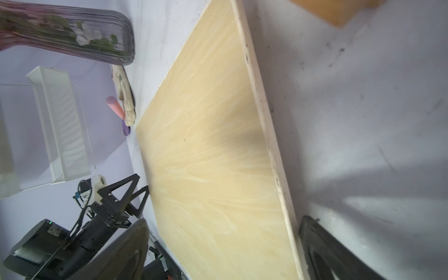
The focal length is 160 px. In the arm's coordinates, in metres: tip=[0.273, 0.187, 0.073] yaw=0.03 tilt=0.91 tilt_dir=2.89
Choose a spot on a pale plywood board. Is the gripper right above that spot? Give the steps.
Pale plywood board: at (221, 197)
Going straight down, the gripper lands at: (263, 199)
Offset right in the image ≈ -0.047 m
Offset up in the image ≈ -0.022 m
Image right, in the arm's axes = (cos(yaw), sin(yaw)) = (cos(0.03), sin(0.03)) = (1.000, 0.030)
Image up, in the arm's axes = (-sin(yaw), cos(yaw)) = (-0.030, 1.000)
Move = offset right * image right + offset up * image up = -0.047 * (1.000, 0.030) + (-0.022) * (-0.030, 1.000) = (-0.046, -0.023) m
Goal = tip + move = (0.273, 0.187) + (-0.046, -0.023) = (0.227, 0.164) m
Length of the move = sqrt((-0.046)^2 + (-0.023)^2) = 0.051 m
Lined up (within 0.02 m)? 0.051 >= 0.02, so no
